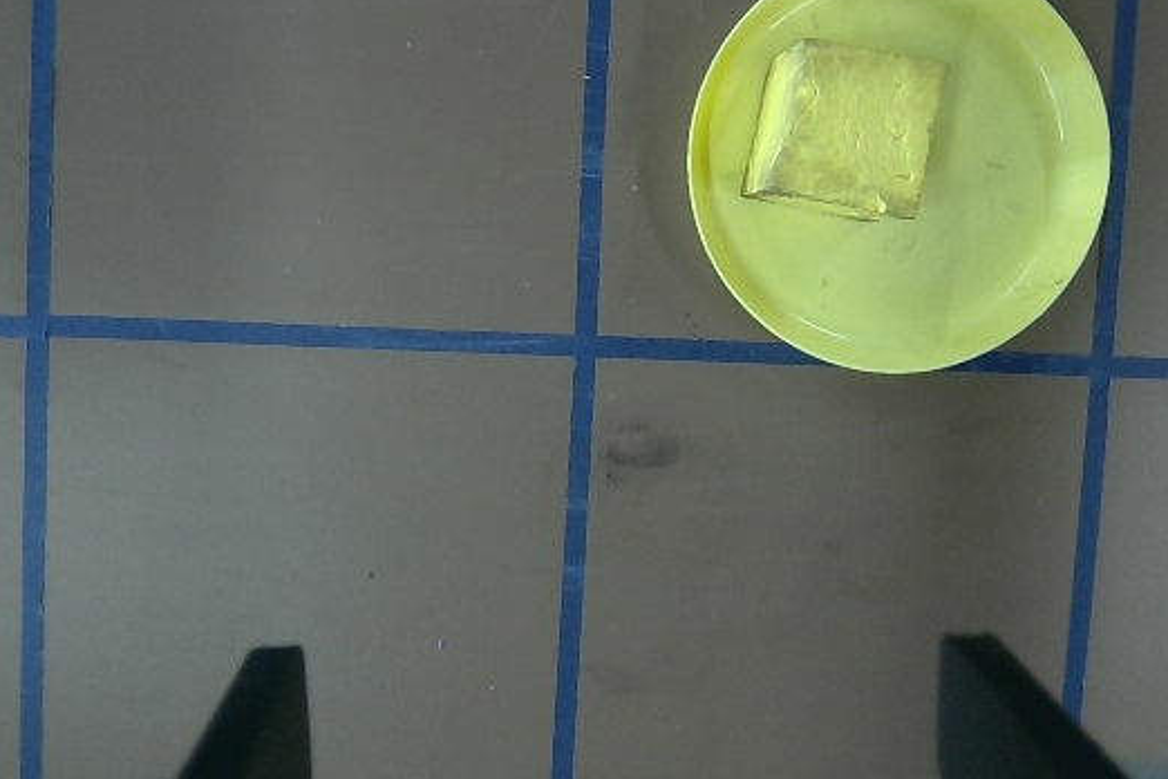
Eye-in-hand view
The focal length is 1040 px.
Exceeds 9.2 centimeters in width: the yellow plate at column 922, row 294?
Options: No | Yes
Yes
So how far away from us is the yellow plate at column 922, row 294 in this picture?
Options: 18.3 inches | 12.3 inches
18.3 inches
